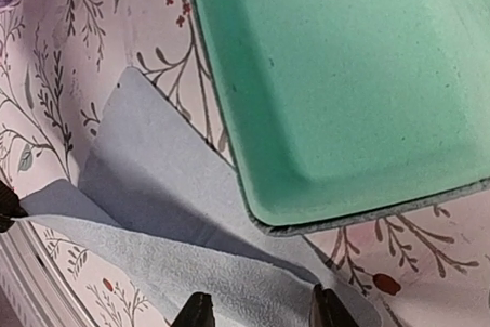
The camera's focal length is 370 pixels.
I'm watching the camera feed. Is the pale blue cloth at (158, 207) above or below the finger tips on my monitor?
above

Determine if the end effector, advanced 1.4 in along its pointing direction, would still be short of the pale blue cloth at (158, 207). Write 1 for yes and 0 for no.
1

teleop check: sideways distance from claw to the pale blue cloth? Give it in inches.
1.5 in to the left

